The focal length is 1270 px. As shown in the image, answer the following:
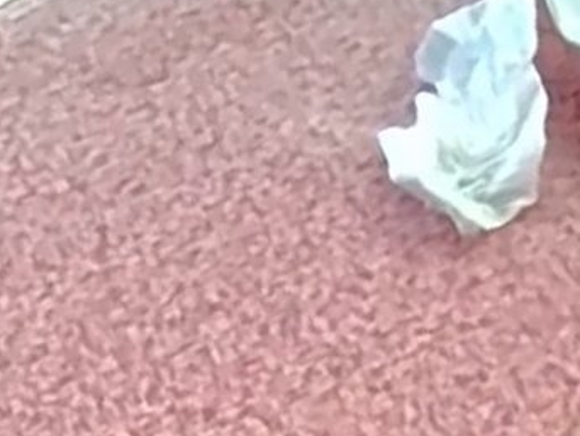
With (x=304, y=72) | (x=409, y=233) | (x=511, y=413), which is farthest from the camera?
(x=304, y=72)

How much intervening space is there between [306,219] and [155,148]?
0.217 ft

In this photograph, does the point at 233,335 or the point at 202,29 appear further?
the point at 202,29

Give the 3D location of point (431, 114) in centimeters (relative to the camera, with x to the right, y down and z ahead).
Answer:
(5.4, -3.9, 48.0)

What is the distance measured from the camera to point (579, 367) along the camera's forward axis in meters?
0.423

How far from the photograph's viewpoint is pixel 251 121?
19.30 inches

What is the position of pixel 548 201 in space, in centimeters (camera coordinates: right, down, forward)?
(9.5, -0.6, 46.5)

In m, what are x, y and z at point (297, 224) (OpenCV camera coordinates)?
(0.003, 0.002, 0.460)

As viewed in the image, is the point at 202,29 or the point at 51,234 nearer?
the point at 51,234

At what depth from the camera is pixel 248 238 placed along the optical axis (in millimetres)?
457

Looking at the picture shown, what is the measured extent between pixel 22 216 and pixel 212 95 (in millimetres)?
87

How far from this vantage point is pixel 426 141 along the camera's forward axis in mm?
471

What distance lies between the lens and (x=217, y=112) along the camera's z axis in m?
0.493

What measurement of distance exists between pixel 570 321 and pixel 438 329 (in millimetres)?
46

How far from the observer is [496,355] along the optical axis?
0.425 meters

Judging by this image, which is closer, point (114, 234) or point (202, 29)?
point (114, 234)

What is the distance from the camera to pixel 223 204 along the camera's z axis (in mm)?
466

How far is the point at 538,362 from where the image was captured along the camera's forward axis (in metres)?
0.424

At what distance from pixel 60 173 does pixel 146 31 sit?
78 millimetres

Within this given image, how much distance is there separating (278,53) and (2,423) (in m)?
0.183

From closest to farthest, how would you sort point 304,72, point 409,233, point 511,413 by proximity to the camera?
point 511,413
point 409,233
point 304,72

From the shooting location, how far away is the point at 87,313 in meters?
0.439

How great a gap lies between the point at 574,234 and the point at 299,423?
12.4 cm
